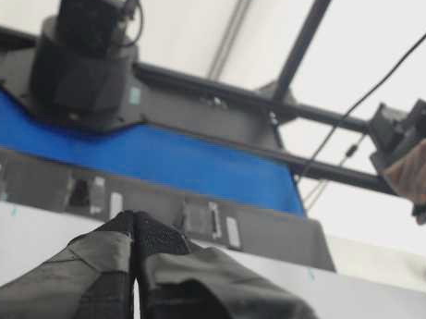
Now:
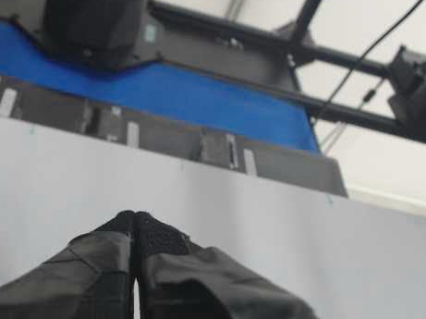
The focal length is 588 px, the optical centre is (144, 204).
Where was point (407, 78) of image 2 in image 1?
[388, 134]
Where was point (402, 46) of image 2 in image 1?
[382, 104]
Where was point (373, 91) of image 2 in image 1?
[355, 146]
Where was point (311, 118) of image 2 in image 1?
[295, 177]
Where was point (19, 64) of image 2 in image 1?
[5, 129]
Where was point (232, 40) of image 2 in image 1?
[215, 99]
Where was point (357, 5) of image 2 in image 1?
[337, 59]
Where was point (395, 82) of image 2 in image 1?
[376, 139]
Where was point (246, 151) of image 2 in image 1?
[229, 219]
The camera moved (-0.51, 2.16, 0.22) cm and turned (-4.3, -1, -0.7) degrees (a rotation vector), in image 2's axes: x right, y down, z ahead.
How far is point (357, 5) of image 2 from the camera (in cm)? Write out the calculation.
In image 1: (337, 59)
Lens distortion: small
With the camera's turn undone = (337, 59) rotated by (4.3, 1, 0.7) degrees = (355, 13)
Disparity in y = 13 - 5 = 8 px, too small to triangulate
Depth ≈ 157.3 cm
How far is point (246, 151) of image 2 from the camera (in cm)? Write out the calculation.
In image 1: (229, 219)
Lens distortion: small
With the camera's turn undone = (229, 219) rotated by (4.3, 1, 0.7) degrees = (240, 176)
Disparity in y = 176 - 151 = 25 px
Pixels from centre = 176 - 204 = -28 px
Depth = (focal length * move down - pixels from centre * move ahead) / disparity = (588 * 2.16 - (-28) * 0.22) / 25 = (1270.08 - (-6.16)) / 25 = 1276.24 / 25 = 51.0 cm
